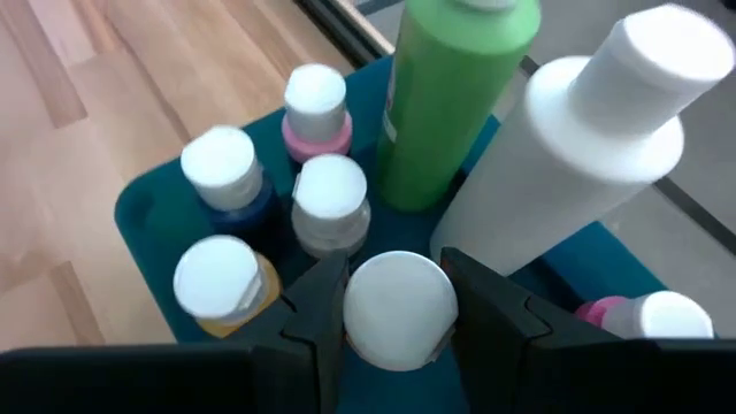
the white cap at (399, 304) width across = 25 millimeters.
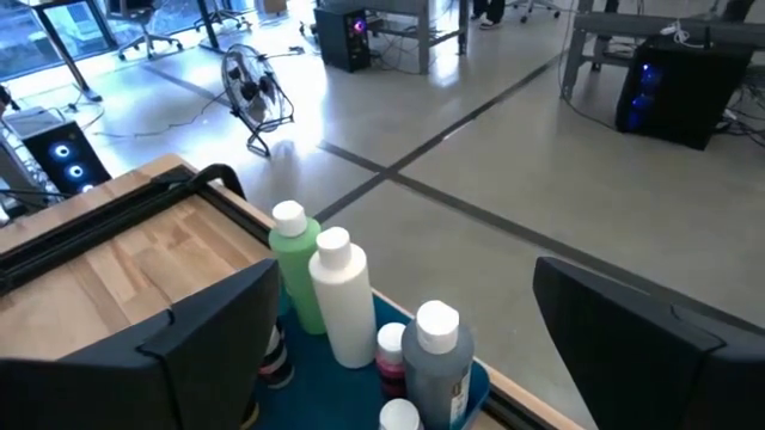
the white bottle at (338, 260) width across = 47 millimeters.
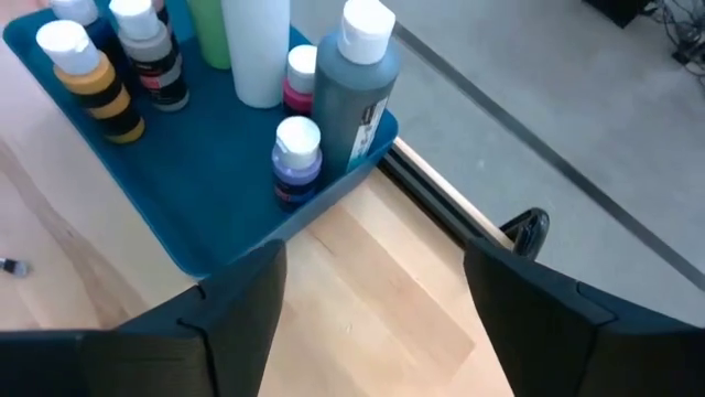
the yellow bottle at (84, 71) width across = 32 millimeters.
